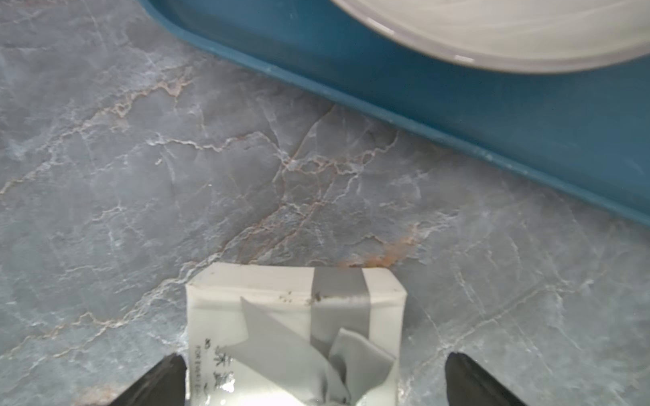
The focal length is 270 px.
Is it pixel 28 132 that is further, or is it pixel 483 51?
pixel 28 132

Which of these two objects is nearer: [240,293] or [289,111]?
[240,293]

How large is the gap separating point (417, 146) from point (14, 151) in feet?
0.552

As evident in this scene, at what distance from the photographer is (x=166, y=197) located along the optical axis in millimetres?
111

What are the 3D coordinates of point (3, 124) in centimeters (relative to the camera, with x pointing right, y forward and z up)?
(-13.5, 11.0, 3.1)

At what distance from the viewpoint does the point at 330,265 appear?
0.112m

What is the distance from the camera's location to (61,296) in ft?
0.370

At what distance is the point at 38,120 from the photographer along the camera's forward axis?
110 mm

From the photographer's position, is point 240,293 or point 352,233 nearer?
point 240,293

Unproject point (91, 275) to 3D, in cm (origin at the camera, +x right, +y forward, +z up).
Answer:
(-10.1, 11.2, -2.9)

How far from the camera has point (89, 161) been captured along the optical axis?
11.0 cm

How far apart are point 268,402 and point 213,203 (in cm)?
7.2

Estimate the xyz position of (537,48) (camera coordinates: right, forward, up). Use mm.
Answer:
(63, 84, 43)

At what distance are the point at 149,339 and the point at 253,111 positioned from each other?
103mm

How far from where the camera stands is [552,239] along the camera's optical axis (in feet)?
0.368

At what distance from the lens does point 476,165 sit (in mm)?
111

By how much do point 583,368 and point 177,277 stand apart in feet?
0.580

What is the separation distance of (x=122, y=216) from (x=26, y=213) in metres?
0.042

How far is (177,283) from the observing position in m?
0.113

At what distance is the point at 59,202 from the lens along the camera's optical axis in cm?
11.1

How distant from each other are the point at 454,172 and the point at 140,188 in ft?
0.426
